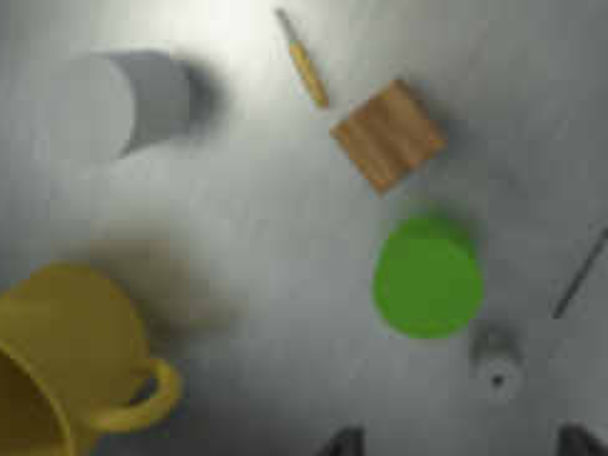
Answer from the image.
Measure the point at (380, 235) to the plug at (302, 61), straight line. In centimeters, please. About 8.5 cm
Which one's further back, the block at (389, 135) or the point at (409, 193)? The point at (409, 193)
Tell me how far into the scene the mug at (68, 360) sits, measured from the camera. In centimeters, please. About 24.8 cm
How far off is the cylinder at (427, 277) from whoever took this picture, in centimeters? About 23.1 cm
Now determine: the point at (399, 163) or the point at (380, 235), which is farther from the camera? The point at (380, 235)
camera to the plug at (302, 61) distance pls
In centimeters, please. About 24.0 cm
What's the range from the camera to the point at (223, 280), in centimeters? About 28.8 cm
